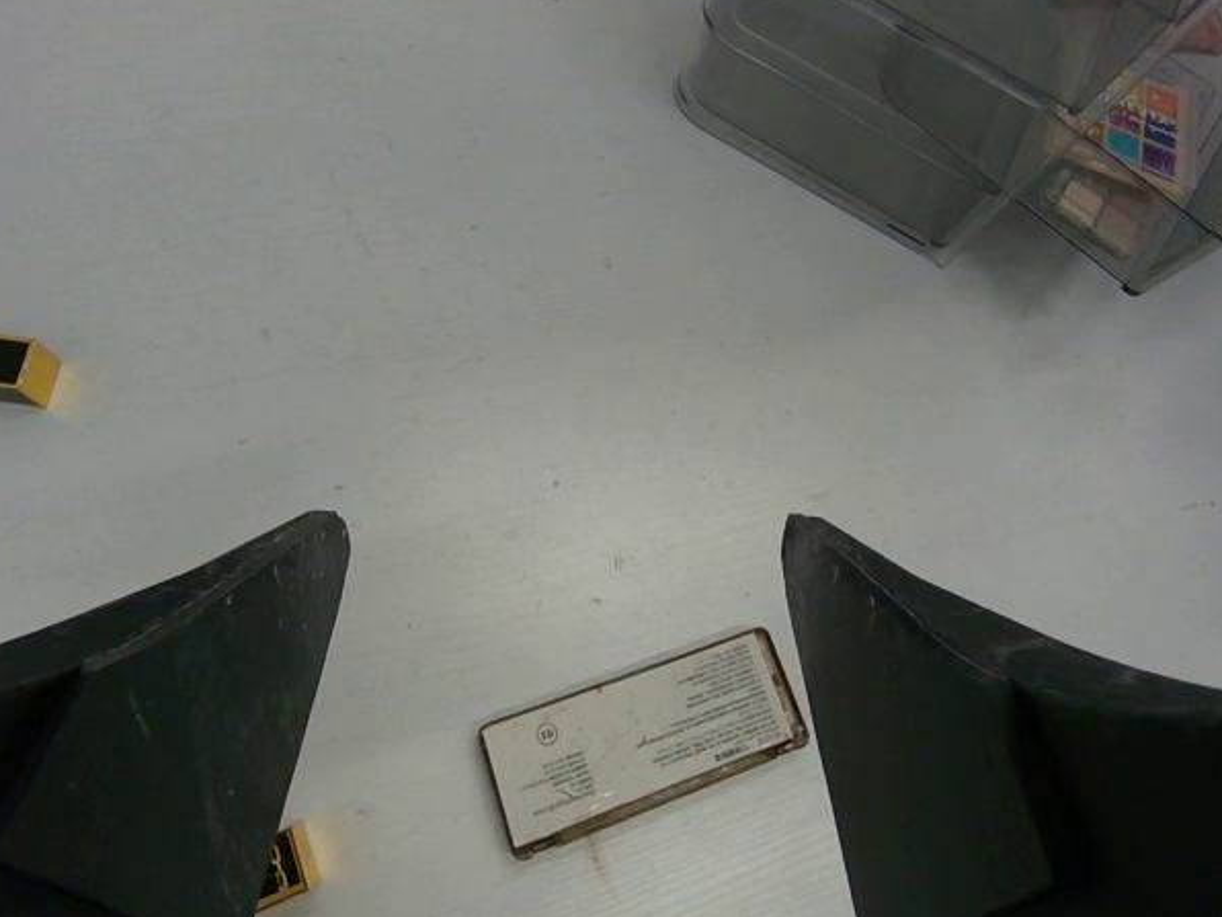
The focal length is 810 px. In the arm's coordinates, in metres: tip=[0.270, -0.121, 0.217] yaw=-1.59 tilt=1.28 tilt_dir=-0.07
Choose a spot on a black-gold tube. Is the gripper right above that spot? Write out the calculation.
Black-gold tube: at (1, 368)
Going straight down, the gripper lands at: (496, 666)
Gap right in the picture ≈ -0.208 m
Gap up in the picture ≈ 0.109 m
Picture right, in the arm's axes = (cos(yaw), sin(yaw)) = (cos(-1.59), sin(-1.59)) = (-0.019, -1.000)
Picture up, in the arm's axes = (-sin(yaw), cos(yaw)) = (1.000, -0.019)
Move = gap right × picture right + gap up × picture up = -0.208 × (-0.019, -1.000) + 0.109 × (1.000, -0.019) = (0.113, 0.206) m
New position = tip + move = (0.270, -0.121) + (0.113, 0.206) = (0.383, 0.085) m
Length of the move = √(0.113² + 0.206²) = 0.235 m
Lined up (within 0.02 m)? 0.235 ≥ 0.02, so no
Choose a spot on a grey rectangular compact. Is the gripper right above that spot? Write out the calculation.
Grey rectangular compact: at (644, 739)
Going straight down, the gripper lands at: (496, 666)
Gap right in the picture ≈ 0.063 m
Gap up in the picture ≈ -0.029 m
Picture right, in the arm's axes = (cos(yaw), sin(yaw)) = (cos(-1.59), sin(-1.59)) = (-0.019, -1.000)
Picture up, in the arm's axes = (-sin(yaw), cos(yaw)) = (1.000, -0.019)
Move = gap right × picture right + gap up × picture up = 0.063 × (-0.019, -1.000) + (-0.029) × (1.000, -0.019) = (-0.030, -0.062) m
New position = tip + move = (0.270, -0.121) + (-0.030, -0.062) = (0.240, -0.183) m
Length of the move = √((-0.030)² + (-0.062)²) = 0.069 m
Lined up (within 0.02 m)? 0.069 ≥ 0.02, so no
